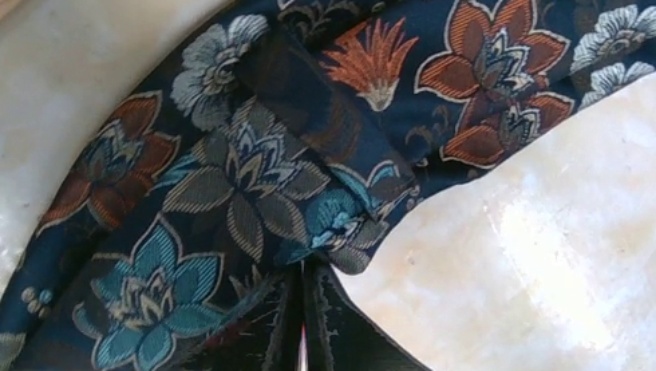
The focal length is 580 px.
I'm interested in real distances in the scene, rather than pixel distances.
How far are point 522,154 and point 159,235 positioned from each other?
0.097 m

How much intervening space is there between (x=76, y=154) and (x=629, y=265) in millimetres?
165

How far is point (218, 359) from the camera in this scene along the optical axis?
0.265 feet

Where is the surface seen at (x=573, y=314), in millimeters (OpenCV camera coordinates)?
(79, 41, 187)

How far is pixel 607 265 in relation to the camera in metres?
0.181

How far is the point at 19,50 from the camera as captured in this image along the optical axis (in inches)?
4.63

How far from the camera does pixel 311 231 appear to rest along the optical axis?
123mm

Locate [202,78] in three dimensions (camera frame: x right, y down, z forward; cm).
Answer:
(-2.7, -2.3, 12.4)

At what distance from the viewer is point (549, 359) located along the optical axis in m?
0.193

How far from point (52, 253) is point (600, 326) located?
16.8 cm

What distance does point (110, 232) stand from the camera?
13.1cm

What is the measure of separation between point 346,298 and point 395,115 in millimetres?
42

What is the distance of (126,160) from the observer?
127 millimetres

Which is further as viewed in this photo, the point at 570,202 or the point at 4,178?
the point at 570,202

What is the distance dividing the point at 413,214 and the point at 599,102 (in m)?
0.058

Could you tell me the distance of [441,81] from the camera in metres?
0.129

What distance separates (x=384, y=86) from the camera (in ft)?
0.412

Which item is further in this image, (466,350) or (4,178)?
(466,350)

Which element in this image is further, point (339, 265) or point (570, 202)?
point (570, 202)

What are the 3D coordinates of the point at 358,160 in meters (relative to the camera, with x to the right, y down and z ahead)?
(0.006, -0.005, 0.120)

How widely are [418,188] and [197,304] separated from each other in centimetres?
5.7
